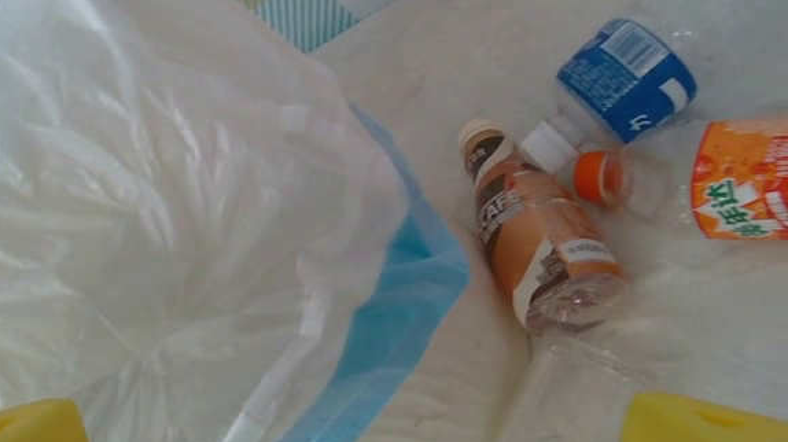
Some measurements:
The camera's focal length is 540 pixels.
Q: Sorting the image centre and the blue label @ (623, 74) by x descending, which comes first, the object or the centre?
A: the object
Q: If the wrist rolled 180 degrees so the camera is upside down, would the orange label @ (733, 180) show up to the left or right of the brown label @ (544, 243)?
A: left
